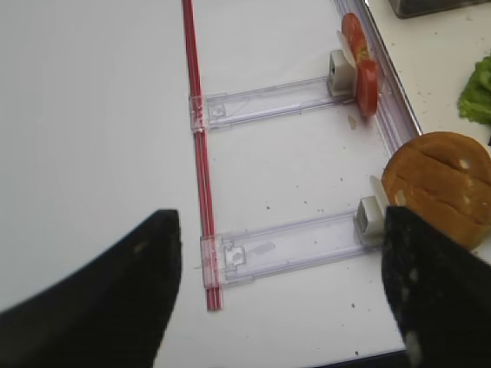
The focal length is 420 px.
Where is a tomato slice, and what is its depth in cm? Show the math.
Position in the image: (368, 72)
Opposite edges: (366, 59), (366, 117)
Apparent span = 117 - 59 = 58 px
True span ≈ 4.7 cm
Distance = focal length · true span / apparent span = 420 · 4.7 / 58 = 34.0 cm
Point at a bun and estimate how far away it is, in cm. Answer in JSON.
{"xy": [443, 176], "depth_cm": 29.1}
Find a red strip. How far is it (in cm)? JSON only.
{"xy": [203, 180], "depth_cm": 36.4}
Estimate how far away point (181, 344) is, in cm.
29.9
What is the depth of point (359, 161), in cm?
36.2
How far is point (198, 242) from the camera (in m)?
0.336
